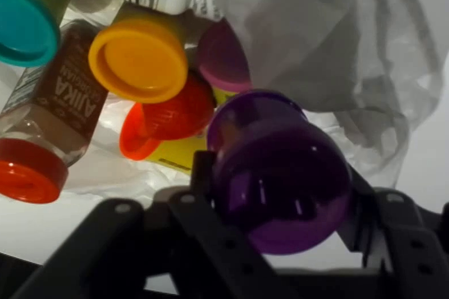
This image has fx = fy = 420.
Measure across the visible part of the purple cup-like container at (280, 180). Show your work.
Real span ≈ 6.2 cm
Edges: (213, 116), (332, 233)
Span in pixels = sqrt((332 - 213)^2 + (233 - 116)^2) = 167 px
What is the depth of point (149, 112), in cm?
25.2
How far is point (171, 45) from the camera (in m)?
0.201
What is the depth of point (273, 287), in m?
0.081
